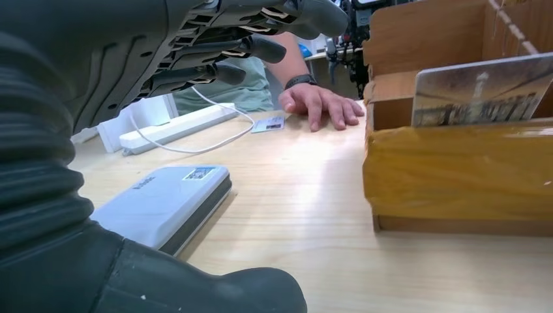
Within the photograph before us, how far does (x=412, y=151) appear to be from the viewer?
0.156 meters

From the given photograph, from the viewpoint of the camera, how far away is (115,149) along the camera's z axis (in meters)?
0.509

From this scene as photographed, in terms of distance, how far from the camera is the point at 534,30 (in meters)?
0.215

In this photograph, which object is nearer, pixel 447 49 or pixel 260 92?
pixel 447 49

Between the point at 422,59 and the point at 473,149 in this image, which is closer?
the point at 473,149

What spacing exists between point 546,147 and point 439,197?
5.4 cm

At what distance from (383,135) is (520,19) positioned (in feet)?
0.545

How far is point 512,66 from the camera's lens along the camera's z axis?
0.118 m

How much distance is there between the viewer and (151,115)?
521 mm

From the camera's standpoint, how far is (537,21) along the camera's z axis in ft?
0.694

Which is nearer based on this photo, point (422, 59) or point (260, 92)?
point (422, 59)

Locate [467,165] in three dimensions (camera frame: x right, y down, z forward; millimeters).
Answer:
(103, 4, 151)

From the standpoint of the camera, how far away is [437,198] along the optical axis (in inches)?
6.47

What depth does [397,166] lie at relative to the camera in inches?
6.38

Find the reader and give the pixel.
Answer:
(163,203)

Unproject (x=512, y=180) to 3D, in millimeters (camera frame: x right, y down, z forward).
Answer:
(124, 12, 147)

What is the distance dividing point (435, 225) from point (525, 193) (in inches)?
1.91

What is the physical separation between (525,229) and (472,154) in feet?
0.193
